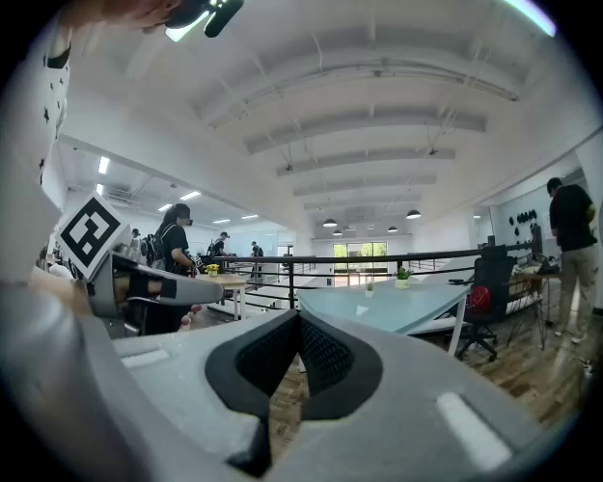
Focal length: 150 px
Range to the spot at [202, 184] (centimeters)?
223.9 cm
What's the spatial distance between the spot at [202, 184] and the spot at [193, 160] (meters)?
0.456 m
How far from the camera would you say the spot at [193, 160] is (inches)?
77.8 in
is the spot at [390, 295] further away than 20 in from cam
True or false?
True
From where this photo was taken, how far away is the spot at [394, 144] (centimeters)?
300.5 cm
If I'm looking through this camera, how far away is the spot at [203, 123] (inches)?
76.3 in
